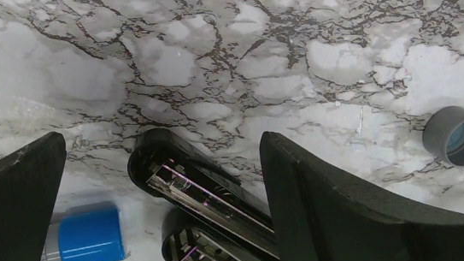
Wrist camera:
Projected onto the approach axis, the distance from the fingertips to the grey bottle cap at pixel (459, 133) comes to 4.1cm.
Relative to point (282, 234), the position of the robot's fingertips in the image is higher.
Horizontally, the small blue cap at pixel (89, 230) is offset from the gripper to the left.
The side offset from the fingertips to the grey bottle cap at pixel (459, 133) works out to 17.6cm right.
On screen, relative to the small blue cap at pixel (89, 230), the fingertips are higher.
